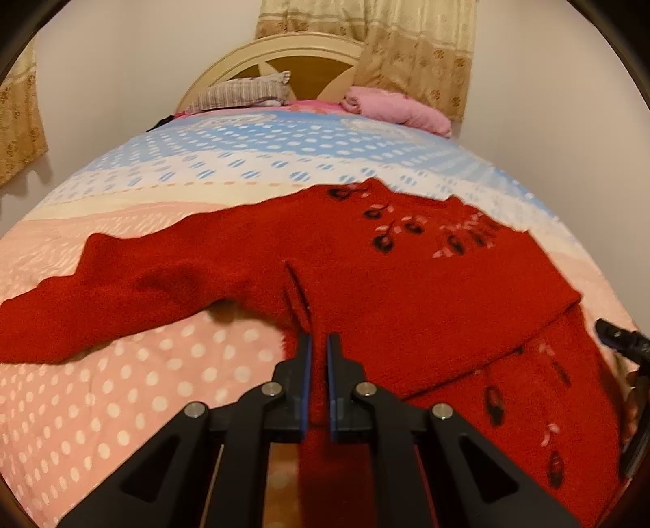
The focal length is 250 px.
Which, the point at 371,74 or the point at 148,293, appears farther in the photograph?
the point at 371,74

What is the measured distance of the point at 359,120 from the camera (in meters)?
0.92

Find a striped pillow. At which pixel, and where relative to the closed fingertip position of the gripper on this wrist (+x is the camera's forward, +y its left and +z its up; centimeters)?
(240, 94), offset (97.9, 44.9, 110.6)

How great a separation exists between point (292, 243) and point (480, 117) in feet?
7.00

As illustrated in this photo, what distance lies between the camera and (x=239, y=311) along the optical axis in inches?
6.71

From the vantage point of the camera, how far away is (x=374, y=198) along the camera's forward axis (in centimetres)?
30.9

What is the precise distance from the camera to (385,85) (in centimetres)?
124.5

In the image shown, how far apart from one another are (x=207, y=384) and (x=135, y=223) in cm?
23.8

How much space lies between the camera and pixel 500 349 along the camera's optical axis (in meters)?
0.14

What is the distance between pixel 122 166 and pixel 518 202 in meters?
0.99

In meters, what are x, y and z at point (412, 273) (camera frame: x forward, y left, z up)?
(0.200, -0.080, 0.003)

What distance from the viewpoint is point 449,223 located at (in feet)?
0.94

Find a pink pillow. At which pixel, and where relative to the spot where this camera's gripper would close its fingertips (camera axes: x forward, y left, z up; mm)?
(402, 110), offset (875, -437, 890)

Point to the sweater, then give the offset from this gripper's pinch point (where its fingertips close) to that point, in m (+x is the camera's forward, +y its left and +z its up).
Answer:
(386, 276), offset (0.063, -0.056, 0.035)

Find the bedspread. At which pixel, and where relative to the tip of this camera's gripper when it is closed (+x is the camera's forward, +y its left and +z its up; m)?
[122, 406], offset (-0.027, 0.121, -0.046)

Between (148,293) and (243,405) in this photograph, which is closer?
(243,405)

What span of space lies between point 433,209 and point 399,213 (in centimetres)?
6.9

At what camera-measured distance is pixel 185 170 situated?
35.9 centimetres

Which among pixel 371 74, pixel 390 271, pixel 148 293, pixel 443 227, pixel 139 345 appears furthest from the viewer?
pixel 371 74

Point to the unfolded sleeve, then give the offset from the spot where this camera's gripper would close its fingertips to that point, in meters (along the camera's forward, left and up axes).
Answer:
(122, 301), offset (0.017, 0.149, 0.017)

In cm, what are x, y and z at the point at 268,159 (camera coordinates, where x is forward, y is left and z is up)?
(40.1, 8.6, 20.9)

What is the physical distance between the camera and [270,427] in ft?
0.21
